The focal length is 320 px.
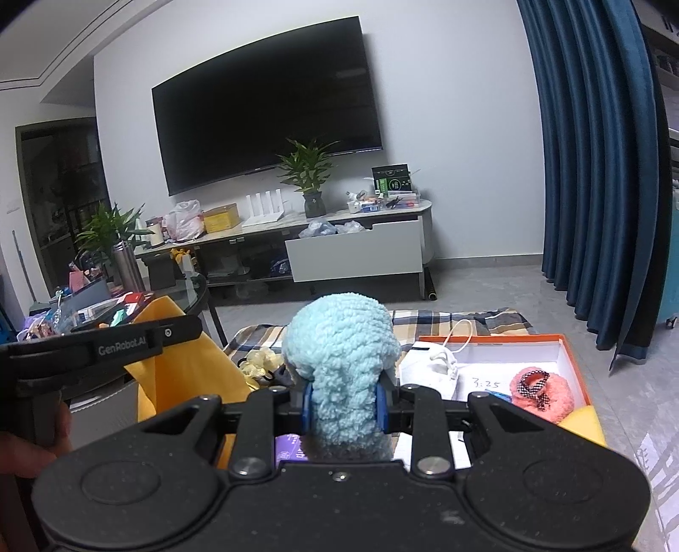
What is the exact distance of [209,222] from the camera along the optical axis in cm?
168.7

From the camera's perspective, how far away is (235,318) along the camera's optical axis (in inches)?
65.07

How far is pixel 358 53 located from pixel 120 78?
1.848m

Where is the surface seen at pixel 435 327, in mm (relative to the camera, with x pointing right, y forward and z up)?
(169, 557, -51)

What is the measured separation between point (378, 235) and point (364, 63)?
3.111ft

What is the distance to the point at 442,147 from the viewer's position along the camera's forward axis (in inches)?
58.01

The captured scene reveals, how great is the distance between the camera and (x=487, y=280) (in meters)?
1.566

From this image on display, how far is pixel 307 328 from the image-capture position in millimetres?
126

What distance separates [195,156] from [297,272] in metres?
1.064

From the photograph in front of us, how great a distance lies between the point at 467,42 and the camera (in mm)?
1147

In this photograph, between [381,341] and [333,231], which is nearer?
[381,341]

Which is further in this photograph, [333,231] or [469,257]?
[469,257]

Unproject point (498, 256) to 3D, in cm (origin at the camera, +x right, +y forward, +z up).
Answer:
(90.7, 167.1, 24.6)

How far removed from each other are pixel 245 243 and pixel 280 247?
7.94 inches

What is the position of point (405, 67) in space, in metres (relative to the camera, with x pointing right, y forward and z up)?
(0.328, 1.303, 1.211)

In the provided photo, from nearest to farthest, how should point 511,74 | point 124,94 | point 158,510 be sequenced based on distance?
point 158,510 < point 511,74 < point 124,94

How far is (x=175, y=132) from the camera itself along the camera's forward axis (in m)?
1.603

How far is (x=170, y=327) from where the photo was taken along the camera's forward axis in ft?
0.574

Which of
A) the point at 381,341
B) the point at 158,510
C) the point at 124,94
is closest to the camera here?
the point at 158,510

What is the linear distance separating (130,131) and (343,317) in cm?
255.7

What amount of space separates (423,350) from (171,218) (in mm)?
1616

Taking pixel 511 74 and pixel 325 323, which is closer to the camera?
pixel 325 323

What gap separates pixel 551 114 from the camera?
1.063 metres
